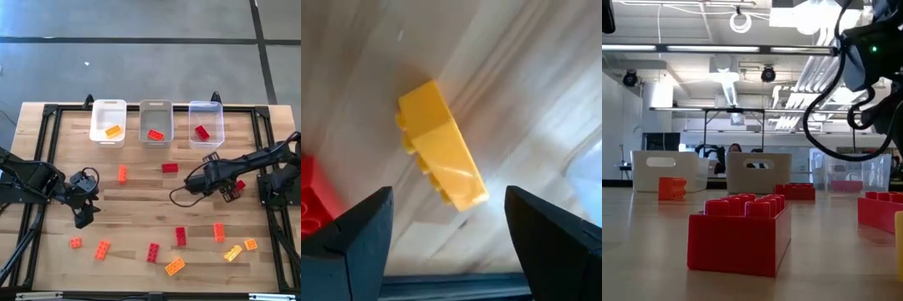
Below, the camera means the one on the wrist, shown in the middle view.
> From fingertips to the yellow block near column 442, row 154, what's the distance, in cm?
2.1
